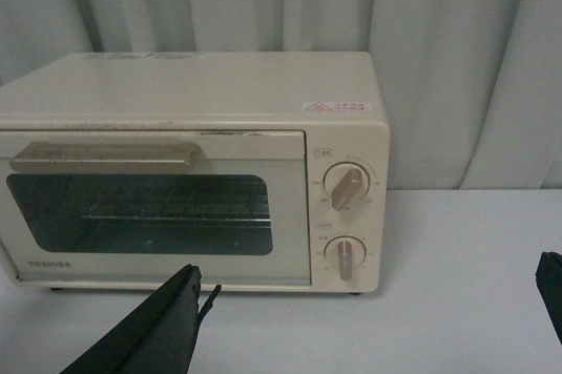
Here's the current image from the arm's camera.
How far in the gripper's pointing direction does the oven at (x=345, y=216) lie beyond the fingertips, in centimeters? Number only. 21.1
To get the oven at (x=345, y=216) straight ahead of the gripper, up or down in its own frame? down
